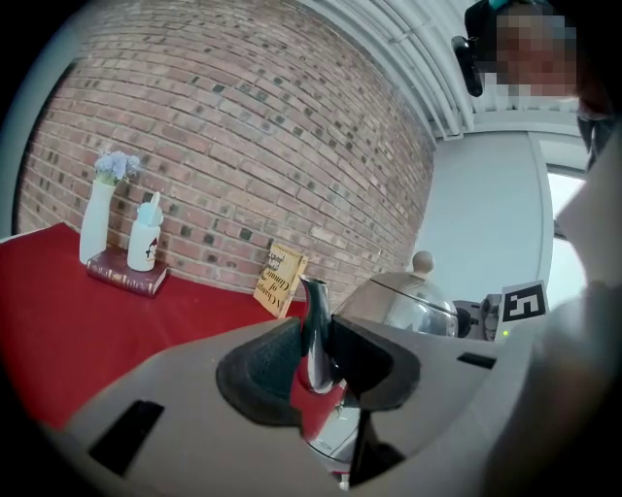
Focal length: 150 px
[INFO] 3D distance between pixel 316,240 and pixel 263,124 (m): 0.52
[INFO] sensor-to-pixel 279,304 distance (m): 0.48
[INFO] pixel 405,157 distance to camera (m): 0.87
